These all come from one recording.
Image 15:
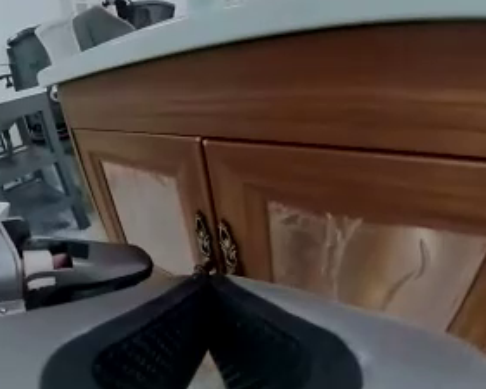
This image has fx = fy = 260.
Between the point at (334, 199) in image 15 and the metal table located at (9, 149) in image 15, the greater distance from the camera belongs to the metal table located at (9, 149) in image 15.
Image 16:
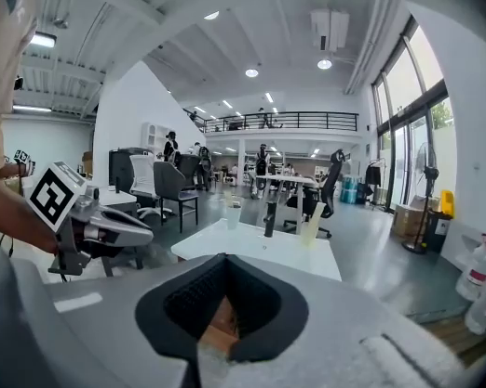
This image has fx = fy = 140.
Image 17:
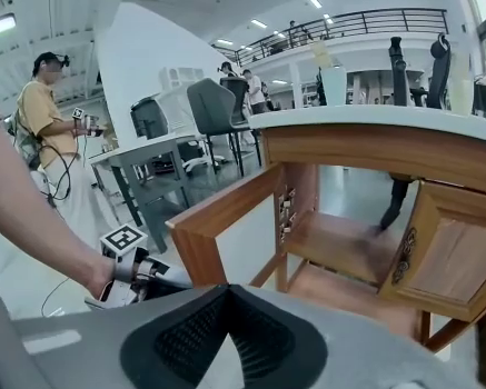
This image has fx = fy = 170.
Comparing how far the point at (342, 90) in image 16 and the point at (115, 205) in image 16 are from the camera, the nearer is the point at (115, 205) in image 16.
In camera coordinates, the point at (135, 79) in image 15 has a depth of 22 centimeters.
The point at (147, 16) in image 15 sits 159 centimeters from the camera.
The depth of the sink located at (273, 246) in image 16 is 60 centimeters.
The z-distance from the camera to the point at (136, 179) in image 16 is 159 centimeters.
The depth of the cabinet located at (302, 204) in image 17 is 54 centimeters.
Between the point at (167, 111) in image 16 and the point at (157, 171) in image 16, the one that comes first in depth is the point at (157, 171) in image 16.
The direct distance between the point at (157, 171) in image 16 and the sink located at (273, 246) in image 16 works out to 137 centimeters.
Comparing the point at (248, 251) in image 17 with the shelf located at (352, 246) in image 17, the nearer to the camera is the point at (248, 251) in image 17.
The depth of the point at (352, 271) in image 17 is 35 centimeters.
